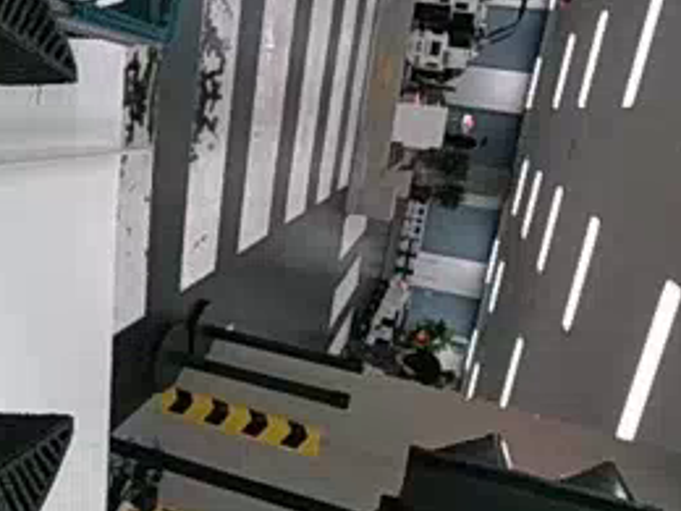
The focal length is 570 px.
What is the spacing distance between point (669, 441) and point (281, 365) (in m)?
2.382

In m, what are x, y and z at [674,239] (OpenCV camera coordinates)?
(2.315, -0.111, 4.167)

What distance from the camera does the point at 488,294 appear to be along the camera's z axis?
45.556 feet

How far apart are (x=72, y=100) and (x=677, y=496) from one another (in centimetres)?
293.2

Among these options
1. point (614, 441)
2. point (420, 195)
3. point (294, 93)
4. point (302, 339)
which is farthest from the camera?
point (420, 195)

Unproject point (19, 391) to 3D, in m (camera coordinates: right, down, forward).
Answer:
(-0.326, 0.139, 0.549)

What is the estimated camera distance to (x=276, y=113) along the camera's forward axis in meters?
3.533

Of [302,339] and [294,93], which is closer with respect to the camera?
[294,93]

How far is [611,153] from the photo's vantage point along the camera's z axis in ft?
20.767

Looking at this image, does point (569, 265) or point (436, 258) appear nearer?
point (569, 265)

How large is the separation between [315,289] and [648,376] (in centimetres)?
305.1

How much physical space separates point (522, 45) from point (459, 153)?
9.967 ft

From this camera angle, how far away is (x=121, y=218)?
2045 millimetres

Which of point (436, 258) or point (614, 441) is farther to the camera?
point (436, 258)

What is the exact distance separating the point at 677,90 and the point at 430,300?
11936 mm

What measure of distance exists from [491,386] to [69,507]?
10.352m

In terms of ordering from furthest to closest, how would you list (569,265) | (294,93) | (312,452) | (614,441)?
(569,265)
(294,93)
(614,441)
(312,452)

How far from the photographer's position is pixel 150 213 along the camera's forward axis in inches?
88.78

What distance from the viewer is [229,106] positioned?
281.0 centimetres

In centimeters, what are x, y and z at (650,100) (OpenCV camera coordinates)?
(276.7, -139.2, 532.4)

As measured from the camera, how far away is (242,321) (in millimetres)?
3725

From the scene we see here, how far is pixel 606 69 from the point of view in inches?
287.29

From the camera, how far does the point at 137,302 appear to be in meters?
2.308
